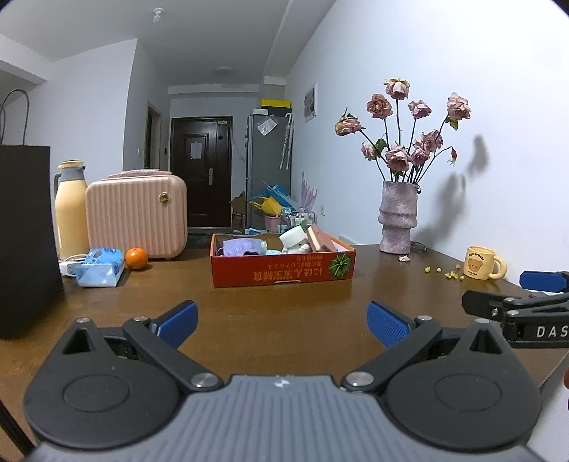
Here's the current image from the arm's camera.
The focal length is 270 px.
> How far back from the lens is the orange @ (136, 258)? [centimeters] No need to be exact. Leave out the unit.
61
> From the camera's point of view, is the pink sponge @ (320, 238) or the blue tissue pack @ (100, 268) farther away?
pink sponge
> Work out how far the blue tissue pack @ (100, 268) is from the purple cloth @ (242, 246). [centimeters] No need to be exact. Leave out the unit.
34
